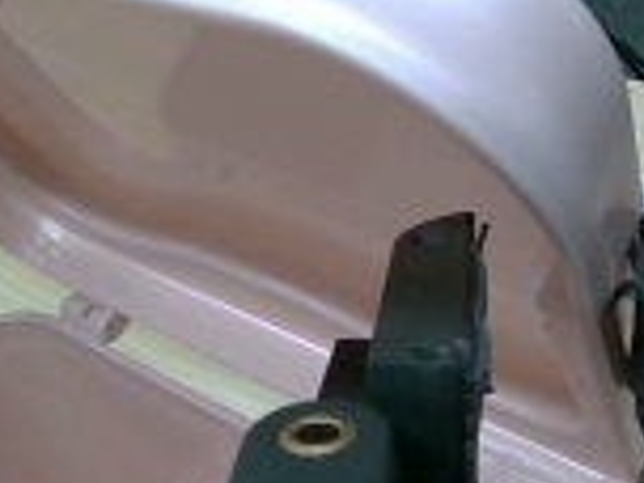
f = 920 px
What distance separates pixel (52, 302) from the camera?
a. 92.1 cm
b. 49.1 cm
b

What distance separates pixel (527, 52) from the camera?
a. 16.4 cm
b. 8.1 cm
b

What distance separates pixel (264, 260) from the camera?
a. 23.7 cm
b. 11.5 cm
a

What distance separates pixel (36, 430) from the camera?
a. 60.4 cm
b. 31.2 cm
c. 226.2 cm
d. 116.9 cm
b

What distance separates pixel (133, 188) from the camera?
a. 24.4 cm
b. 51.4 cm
a

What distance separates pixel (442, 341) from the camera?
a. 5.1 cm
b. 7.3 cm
b

